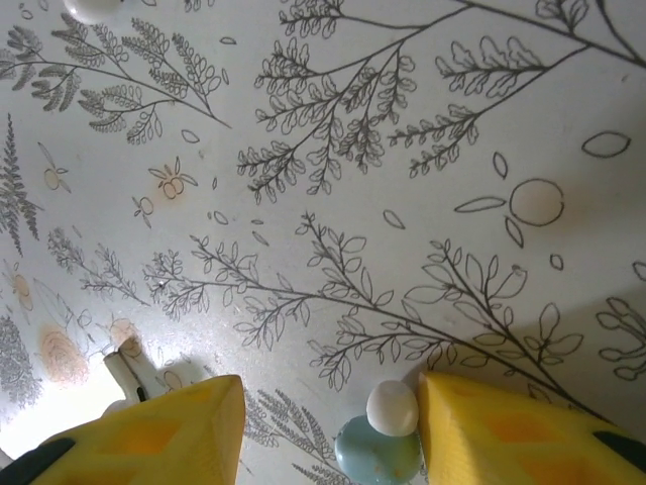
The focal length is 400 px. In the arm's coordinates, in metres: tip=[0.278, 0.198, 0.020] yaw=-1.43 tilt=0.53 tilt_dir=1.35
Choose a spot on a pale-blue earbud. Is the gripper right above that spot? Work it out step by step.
Pale-blue earbud: pixel (383, 441)
Spot straight below the gripper: (349, 370)
Gap right in the picture ≈ 0.013 m
Gap up in the picture ≈ -0.011 m
Picture right, in the arm's axes = (cos(yaw), sin(yaw)) = (cos(-1.43), sin(-1.43)) = (0.140, -0.990)
Picture up, in the arm's axes = (-sin(yaw), cos(yaw)) = (0.990, 0.140)
Move = gap right × picture right + gap up × picture up = 0.013 × (0.140, -0.990) + (-0.011) × (0.990, 0.140) = (-0.009, -0.014) m
Goal = tip + move = (0.278, 0.198) + (-0.009, -0.014) = (0.269, 0.184) m
Length of the move = √((-0.009)² + (-0.014)²) = 0.017 m
Lined up (within 0.02 m)? 0.017 < 0.02, so yes
